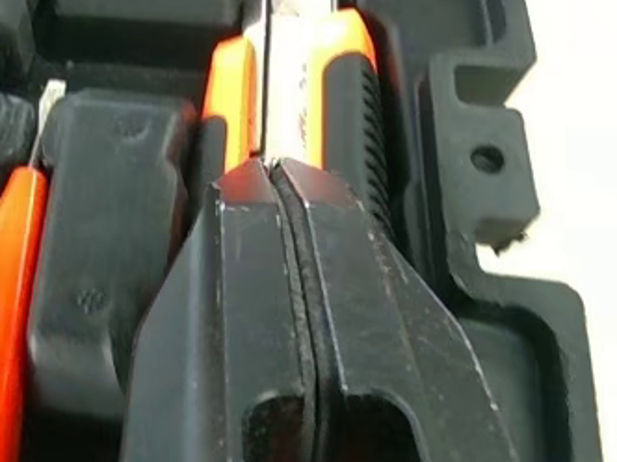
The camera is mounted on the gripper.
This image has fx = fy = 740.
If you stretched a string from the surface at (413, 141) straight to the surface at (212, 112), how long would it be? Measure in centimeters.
3.3
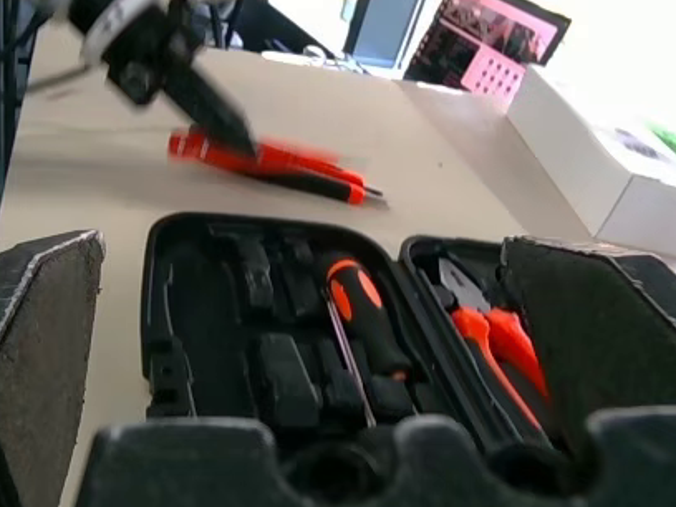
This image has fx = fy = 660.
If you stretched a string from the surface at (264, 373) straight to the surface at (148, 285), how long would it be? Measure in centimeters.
7.0
